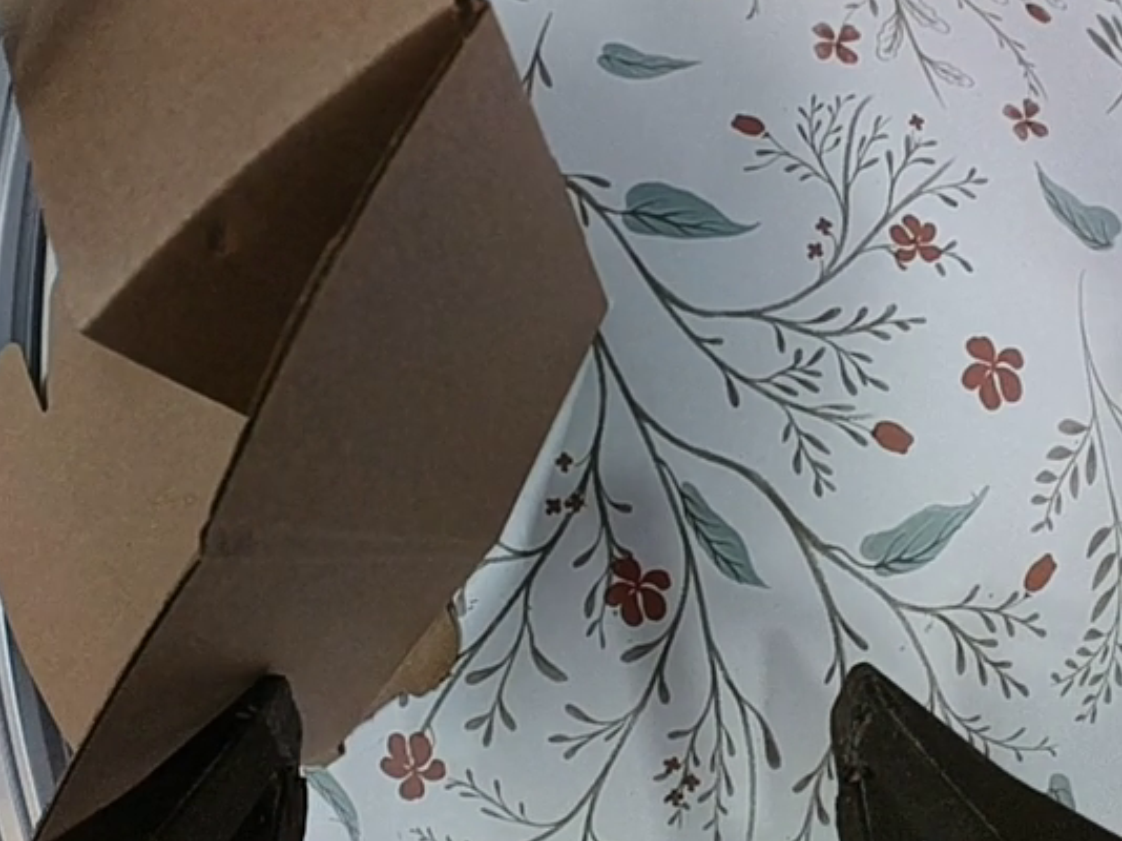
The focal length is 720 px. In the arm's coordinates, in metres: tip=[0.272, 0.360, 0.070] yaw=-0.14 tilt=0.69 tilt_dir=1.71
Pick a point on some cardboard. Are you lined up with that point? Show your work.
Cardboard: pixel (328, 310)
Going straight down, the gripper lands at: (628, 640)
Error right in the image: about -0.014 m
Error up in the image: about 0.051 m
Image right, in the arm's axes = (cos(yaw), sin(yaw)) = (cos(-0.14), sin(-0.14)) = (0.990, -0.140)
Image up, in the arm's axes = (-sin(yaw), cos(yaw)) = (0.140, 0.990)
Move = error right * image right + error up * image up = -0.014 * (0.990, -0.140) + 0.051 * (0.140, 0.990) = (-0.007, 0.052) m
Target = tip + move = (0.272, 0.360) + (-0.007, 0.052) = (0.265, 0.412) m
Distance to move = sqrt((-0.007)^2 + 0.052^2) = 0.052 m
Lined up (within 0.02 m)? 0.052 >= 0.02, so no
